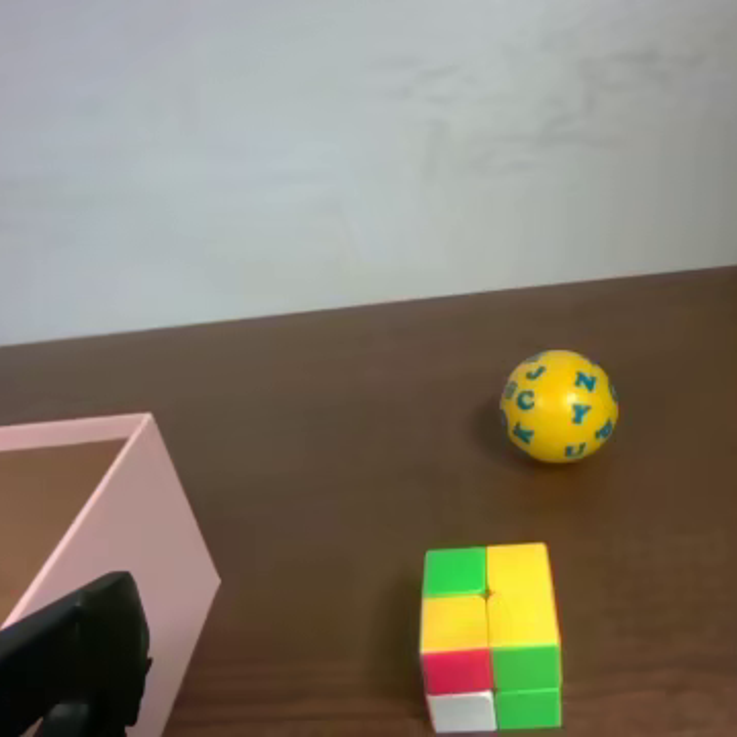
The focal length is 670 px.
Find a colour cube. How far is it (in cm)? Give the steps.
Location: (490, 633)
Edge pixels: (419, 641), (558, 634)
Span in the image = √((558 - 419)² + (641 - 634)²) = 139 px
Real span ≈ 4.9 cm
Distance = focal length · real span / span in the image = 670 · 4.9 / 139 = 23.6 cm
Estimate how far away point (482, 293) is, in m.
0.629
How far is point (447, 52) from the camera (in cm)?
52.7
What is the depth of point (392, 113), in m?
0.548
